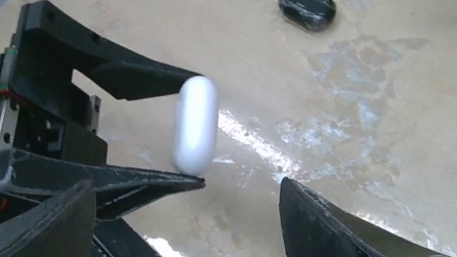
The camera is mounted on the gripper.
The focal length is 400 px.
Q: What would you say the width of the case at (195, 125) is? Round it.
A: 3 cm
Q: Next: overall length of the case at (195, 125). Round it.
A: 6 cm
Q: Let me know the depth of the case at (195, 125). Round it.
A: 25 cm
